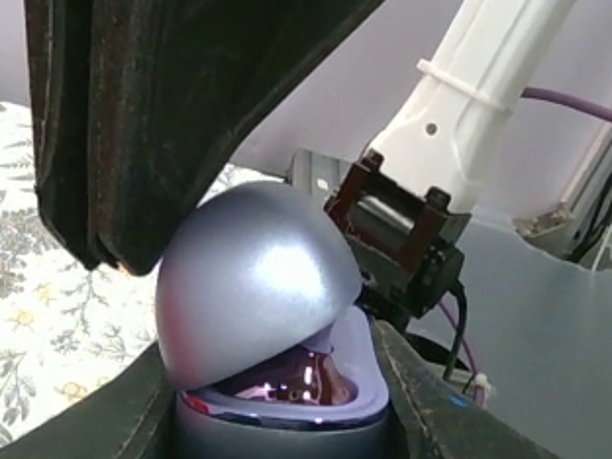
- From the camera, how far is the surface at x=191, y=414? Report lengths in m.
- 0.093 metres.
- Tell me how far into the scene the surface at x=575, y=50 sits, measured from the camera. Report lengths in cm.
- 71.9 centimetres.
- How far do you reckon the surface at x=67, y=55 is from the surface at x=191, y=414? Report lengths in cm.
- 5.2 centimetres.
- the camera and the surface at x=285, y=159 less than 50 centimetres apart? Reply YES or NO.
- NO.
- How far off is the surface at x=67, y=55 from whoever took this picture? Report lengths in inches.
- 4.2 inches.
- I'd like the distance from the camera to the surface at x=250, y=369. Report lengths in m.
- 0.098 metres.
